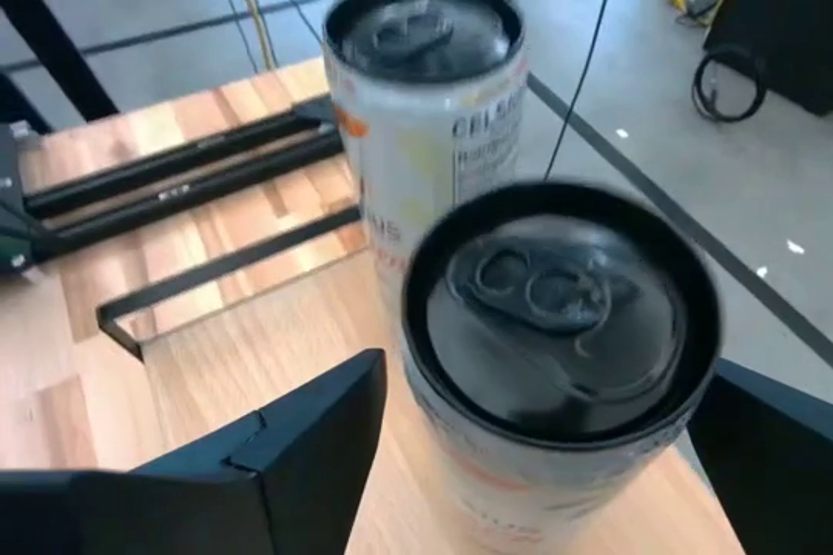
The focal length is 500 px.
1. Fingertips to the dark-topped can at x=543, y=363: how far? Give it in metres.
0.026m
